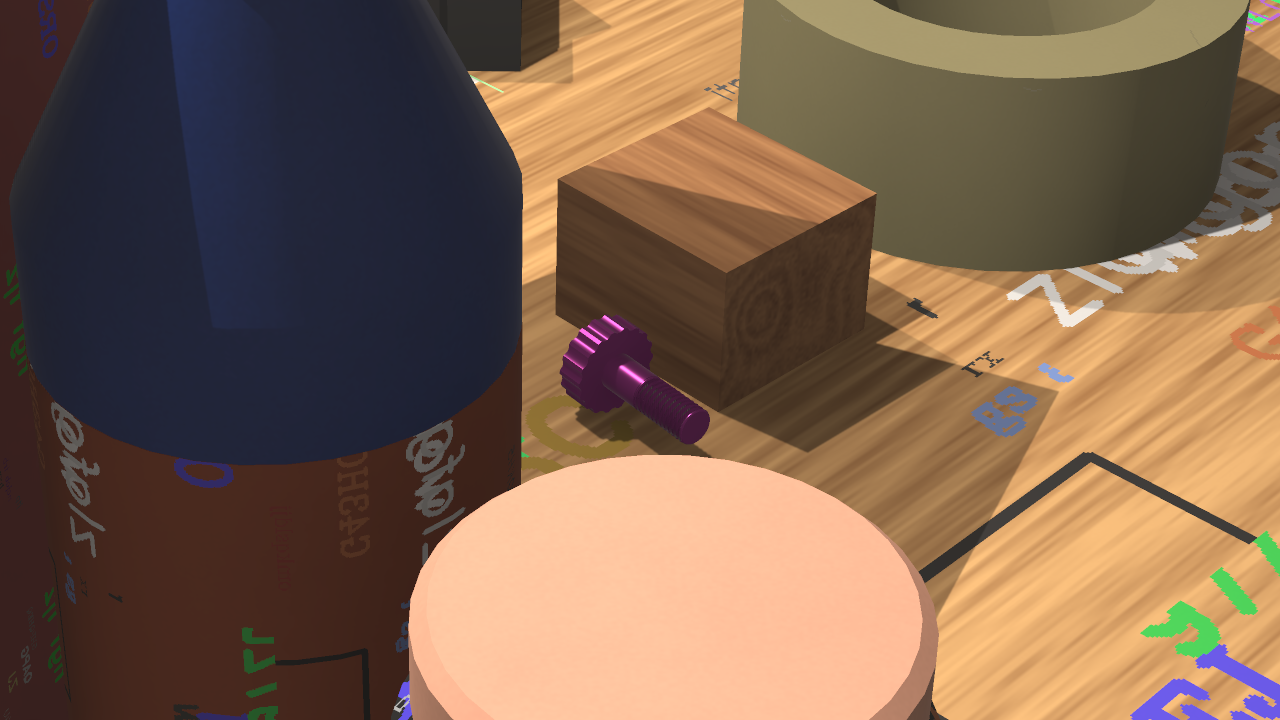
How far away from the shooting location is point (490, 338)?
1.127ft

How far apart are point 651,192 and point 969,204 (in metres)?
0.076

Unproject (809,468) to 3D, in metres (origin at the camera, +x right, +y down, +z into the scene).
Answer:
(0.033, 0.021, 0.537)

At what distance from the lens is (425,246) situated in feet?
1.075

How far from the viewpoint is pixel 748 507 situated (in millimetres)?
320

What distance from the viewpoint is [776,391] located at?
1.830 ft

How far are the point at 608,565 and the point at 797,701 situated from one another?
0.030 m

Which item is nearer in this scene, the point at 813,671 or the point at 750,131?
the point at 813,671

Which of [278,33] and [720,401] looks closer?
[278,33]

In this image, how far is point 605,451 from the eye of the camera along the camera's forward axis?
53.9 cm

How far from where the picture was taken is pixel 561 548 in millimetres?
312

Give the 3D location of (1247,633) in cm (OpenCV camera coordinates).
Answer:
(11.1, 5.0, 50.0)

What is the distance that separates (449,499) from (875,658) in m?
0.072

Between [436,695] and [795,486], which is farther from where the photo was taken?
[795,486]

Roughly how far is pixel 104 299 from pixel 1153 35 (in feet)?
1.057

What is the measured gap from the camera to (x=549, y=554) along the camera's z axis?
12.26 inches

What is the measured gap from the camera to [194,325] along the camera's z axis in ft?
1.054

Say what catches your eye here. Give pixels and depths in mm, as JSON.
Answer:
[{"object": "block", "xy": [716, 253], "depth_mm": 538}]
